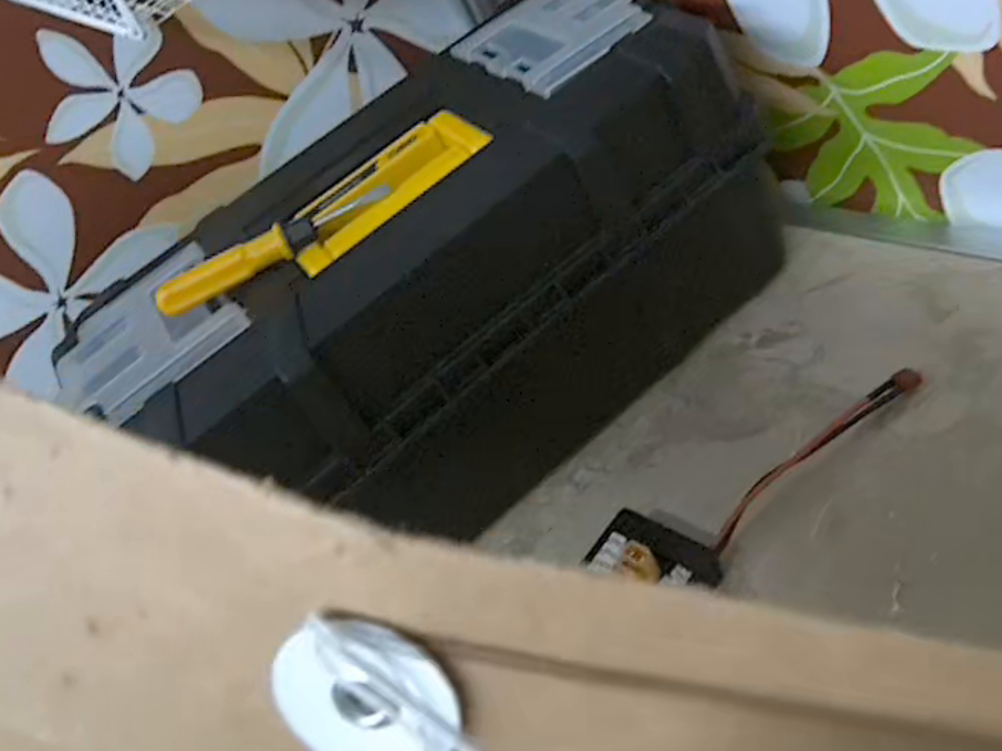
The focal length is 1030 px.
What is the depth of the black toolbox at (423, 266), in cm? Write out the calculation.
Real size ~ 23.5 cm
Edges: (330, 130), (559, 463)
Size in the image = sqrt((559 - 330)**2 + (463 - 130)**2) = 404 px
Distance from the camera = focal length * real size / size in the image = 1030 * 23.5 / 404 = 59.9 cm
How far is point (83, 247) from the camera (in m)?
0.648
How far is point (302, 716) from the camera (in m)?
0.129
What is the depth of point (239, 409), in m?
0.497
